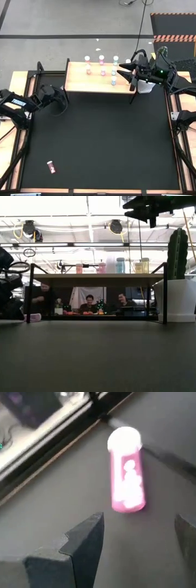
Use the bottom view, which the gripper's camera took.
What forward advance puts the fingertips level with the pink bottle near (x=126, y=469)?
3.0 centimeters or so.
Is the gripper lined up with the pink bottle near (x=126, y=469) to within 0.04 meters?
Yes.
